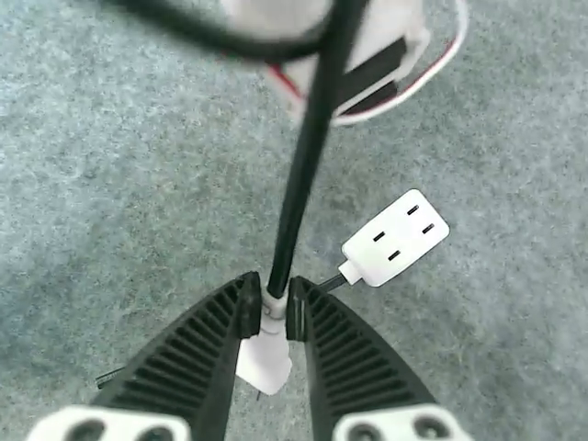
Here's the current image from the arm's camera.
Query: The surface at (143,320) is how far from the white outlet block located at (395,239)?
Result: 13 centimetres
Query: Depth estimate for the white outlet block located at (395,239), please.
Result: 21 centimetres
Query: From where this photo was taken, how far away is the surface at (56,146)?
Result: 22 centimetres
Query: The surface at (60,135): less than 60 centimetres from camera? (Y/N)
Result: Y
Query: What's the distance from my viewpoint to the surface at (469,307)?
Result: 22 centimetres
